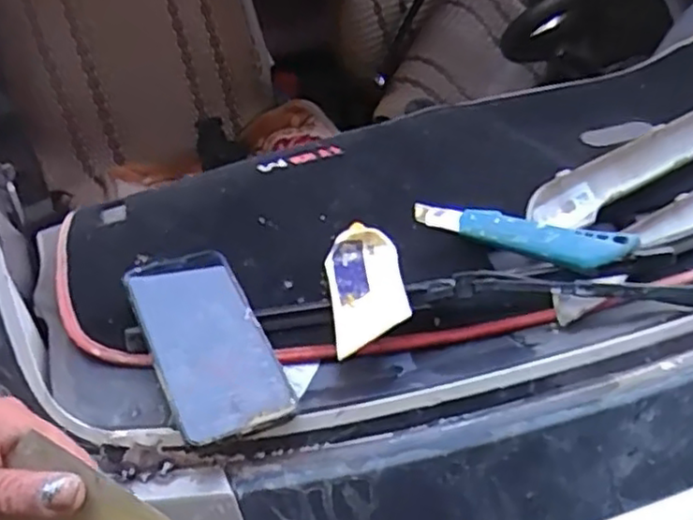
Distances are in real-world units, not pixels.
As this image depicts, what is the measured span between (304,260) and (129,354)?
16.0cm

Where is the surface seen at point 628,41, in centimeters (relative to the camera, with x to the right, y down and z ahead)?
(41.0, -31.6, 101.8)

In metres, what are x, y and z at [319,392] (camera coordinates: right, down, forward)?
(-0.019, 0.092, 0.479)

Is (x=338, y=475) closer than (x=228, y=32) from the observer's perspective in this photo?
Yes

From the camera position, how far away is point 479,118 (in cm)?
78.0

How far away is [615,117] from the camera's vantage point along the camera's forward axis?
783mm

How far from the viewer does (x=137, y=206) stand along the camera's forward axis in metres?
0.65

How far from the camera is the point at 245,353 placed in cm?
47.6

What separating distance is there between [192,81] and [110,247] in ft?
3.08

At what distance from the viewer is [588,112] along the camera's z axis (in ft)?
2.60

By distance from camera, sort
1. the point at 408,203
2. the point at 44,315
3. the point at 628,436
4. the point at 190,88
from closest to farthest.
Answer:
the point at 628,436
the point at 44,315
the point at 408,203
the point at 190,88

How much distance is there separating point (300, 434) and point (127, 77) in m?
1.13

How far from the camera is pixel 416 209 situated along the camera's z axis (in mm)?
627

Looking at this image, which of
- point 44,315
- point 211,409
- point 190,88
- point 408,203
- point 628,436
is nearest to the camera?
point 211,409

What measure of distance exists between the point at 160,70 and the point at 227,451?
1.14 meters

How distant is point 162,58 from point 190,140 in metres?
0.17

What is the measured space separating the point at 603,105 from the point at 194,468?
621 millimetres

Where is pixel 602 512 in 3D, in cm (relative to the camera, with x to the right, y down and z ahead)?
(18.0, 17.8, 47.7)

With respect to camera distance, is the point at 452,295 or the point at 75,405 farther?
the point at 452,295

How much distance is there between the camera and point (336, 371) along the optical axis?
0.50 meters

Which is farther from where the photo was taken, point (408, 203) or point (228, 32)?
point (228, 32)

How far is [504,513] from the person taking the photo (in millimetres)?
462

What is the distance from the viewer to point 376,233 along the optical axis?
562 millimetres
